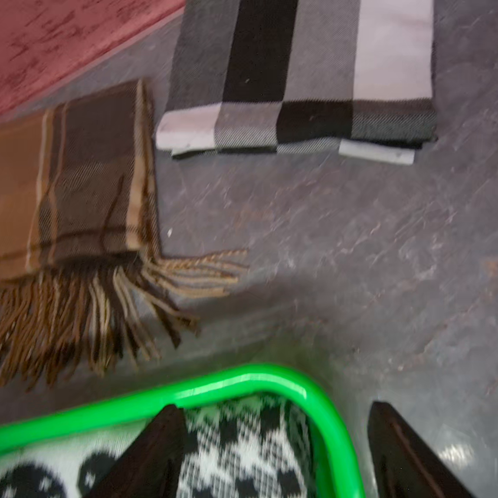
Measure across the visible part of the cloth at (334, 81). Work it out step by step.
Physical size: about 30.3 cm
Edge pixels: (171, 81), (431, 81)
Size in pixels = 431 - 171 = 260 px
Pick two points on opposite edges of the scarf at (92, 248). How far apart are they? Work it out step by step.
Physical size: about 32.8 cm
Edge pixels: (46, 108), (129, 357)
Size in pixels = sqrt((129 - 46)^2 + (357 - 108)^2) = 262 px
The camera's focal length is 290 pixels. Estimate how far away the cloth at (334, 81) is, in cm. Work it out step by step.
Depth = focal length * physical size / size in pixels = 290 * 30.3 / 260 = 33.8 cm
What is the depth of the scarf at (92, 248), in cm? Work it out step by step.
Depth = focal length * physical size / size in pixels = 290 * 32.8 / 262 = 36.3 cm
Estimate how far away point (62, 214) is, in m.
0.359
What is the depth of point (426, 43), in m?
0.301
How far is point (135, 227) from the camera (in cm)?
33.7
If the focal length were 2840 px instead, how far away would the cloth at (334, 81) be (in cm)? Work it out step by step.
Depth = focal length * physical size / size in pixels = 2840 * 30.3 / 260 = 331.0 cm
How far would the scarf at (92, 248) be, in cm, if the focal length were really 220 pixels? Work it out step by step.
Depth = focal length * physical size / size in pixels = 220 * 32.8 / 262 = 27.5 cm
